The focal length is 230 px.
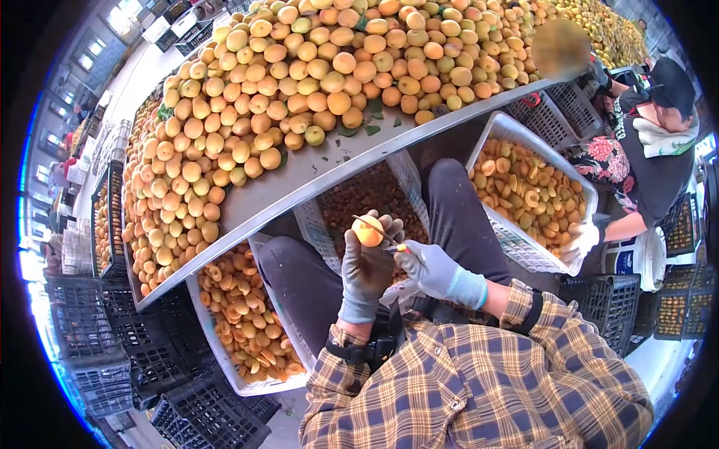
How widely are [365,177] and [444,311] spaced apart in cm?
64.8

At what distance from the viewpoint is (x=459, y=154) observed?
898 mm

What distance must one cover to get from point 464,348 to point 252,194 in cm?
53.7

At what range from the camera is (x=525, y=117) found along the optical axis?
2.825 ft

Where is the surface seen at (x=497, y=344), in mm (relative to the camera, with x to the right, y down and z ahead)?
(158, 162, 228)

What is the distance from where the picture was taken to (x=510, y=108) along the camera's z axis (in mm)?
908

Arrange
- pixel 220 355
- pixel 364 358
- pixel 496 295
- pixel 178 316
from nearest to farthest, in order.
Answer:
pixel 496 295, pixel 364 358, pixel 220 355, pixel 178 316

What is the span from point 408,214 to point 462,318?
471mm

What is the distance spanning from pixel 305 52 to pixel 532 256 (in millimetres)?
923

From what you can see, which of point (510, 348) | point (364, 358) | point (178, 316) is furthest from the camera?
point (178, 316)

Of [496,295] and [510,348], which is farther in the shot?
[496,295]

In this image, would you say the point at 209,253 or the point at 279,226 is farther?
the point at 279,226

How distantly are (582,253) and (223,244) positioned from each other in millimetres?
1009

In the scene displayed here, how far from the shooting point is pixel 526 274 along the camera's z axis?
0.837 metres

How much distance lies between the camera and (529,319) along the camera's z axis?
266 millimetres

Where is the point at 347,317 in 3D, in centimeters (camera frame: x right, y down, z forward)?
(-4.1, 16.3, 34.9)

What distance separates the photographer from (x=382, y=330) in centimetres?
40.0

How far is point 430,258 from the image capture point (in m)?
0.318

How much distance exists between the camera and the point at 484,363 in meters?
0.199

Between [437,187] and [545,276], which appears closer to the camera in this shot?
[437,187]

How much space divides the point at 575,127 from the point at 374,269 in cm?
126.5

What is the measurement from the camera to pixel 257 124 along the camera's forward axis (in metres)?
0.472

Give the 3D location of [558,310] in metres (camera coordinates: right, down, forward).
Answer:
(0.285, 0.143, 0.244)
